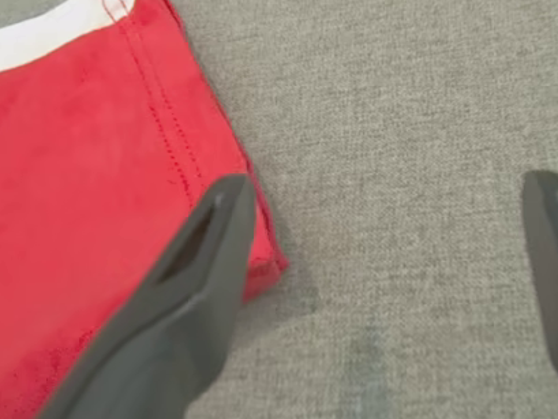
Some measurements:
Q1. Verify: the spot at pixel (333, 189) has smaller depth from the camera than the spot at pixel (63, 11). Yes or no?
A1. Yes.

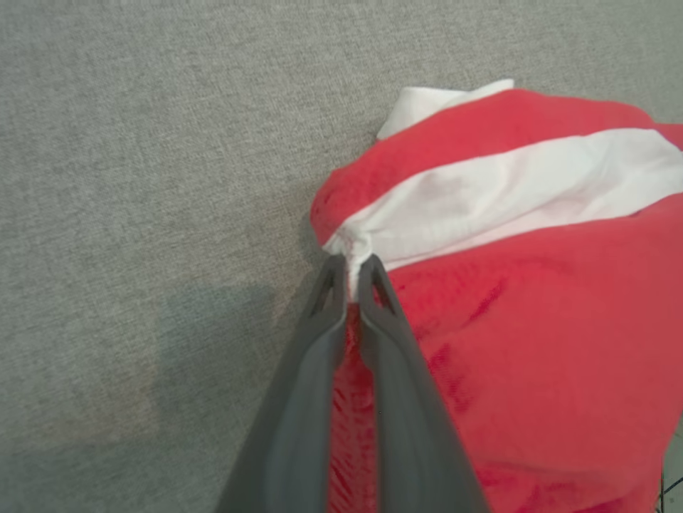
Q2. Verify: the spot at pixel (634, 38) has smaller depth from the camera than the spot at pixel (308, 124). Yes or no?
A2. No.

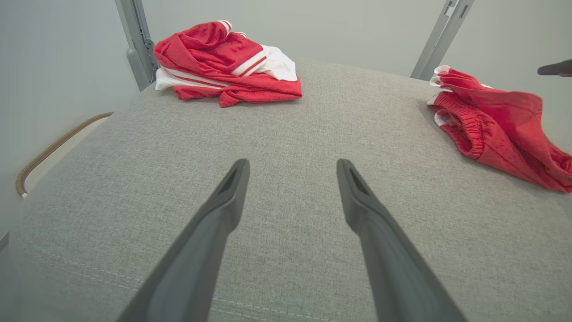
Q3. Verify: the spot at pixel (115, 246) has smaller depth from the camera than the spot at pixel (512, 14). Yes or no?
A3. Yes.

